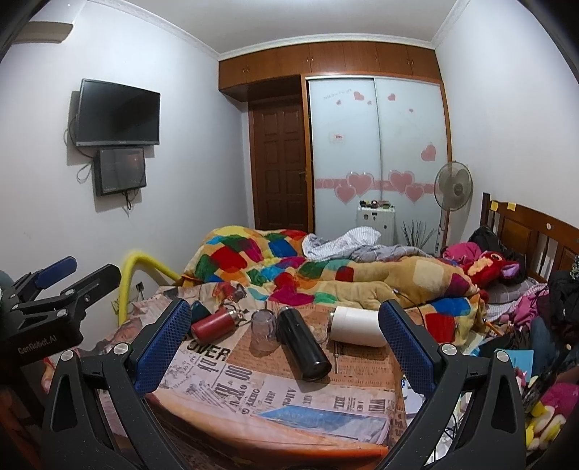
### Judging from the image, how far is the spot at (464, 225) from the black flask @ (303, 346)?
Estimated: 205 centimetres.

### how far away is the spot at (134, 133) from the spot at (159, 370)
165 centimetres or so.

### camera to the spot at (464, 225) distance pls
Maybe 157 centimetres.

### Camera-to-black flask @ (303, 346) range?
Somewhere near 41 centimetres.

